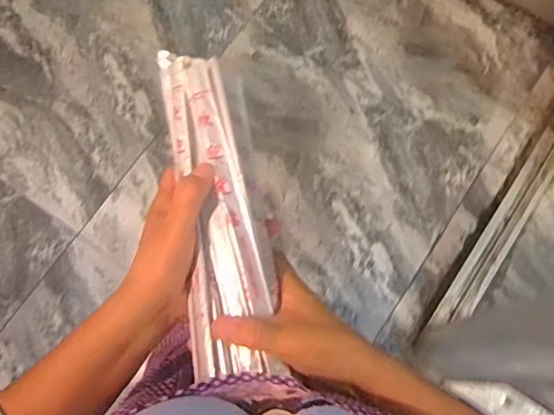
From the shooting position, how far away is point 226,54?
5.477 feet

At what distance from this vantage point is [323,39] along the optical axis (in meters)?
1.664

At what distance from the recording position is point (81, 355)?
40.2 centimetres

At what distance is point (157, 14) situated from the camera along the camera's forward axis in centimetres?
172.3

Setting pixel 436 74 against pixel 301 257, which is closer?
pixel 301 257

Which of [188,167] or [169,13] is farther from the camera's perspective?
[169,13]

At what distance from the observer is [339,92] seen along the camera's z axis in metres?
1.633

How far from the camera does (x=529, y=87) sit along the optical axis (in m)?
1.617

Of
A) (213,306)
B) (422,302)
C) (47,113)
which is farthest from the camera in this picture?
(47,113)

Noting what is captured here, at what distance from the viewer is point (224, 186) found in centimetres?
42.3

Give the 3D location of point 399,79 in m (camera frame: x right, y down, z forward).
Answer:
(0.360, -0.378, 1.662)

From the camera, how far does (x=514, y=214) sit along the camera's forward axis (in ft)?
4.964

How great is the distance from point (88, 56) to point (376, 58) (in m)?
0.860

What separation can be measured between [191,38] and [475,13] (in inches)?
33.82

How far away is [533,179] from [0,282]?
4.882 feet

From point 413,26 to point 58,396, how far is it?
1643 mm

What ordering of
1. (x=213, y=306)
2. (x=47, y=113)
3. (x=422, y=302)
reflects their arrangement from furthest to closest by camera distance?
(x=47, y=113) > (x=422, y=302) > (x=213, y=306)

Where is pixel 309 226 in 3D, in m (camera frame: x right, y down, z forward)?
(0.091, 0.052, 1.556)

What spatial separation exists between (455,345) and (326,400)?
1.149 metres

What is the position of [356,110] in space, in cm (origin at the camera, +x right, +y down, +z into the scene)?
(23.0, -28.2, 162.9)

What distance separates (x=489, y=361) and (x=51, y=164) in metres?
1.276

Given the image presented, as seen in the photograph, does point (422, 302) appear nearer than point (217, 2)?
Yes

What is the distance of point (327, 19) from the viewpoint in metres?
1.673
